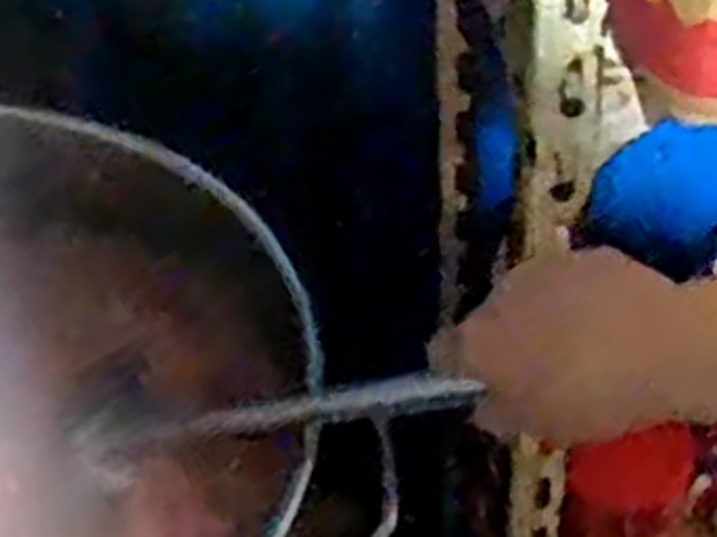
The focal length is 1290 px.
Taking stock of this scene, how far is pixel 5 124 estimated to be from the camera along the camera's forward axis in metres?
0.829

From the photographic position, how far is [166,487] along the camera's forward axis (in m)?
0.732

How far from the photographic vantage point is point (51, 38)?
927 mm

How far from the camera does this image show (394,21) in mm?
932

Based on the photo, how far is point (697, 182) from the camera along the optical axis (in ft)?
3.585

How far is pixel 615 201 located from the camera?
1127mm

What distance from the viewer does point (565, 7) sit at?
55.3 centimetres

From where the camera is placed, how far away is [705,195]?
1094 millimetres

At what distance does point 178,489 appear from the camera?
732mm
